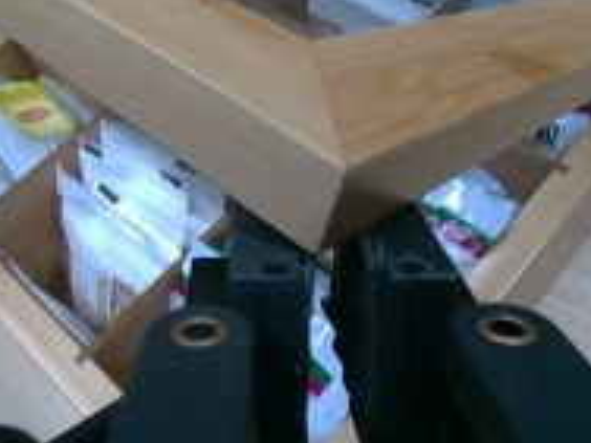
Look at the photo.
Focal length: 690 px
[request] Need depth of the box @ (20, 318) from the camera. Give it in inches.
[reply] 8.1 in
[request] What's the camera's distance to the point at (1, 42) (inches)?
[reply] 10.7 in
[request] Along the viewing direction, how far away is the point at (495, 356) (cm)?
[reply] 6.6 cm
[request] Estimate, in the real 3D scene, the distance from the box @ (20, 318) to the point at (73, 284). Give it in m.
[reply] 0.045 m
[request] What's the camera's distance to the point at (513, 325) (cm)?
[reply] 7.1 cm
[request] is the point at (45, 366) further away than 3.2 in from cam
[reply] yep
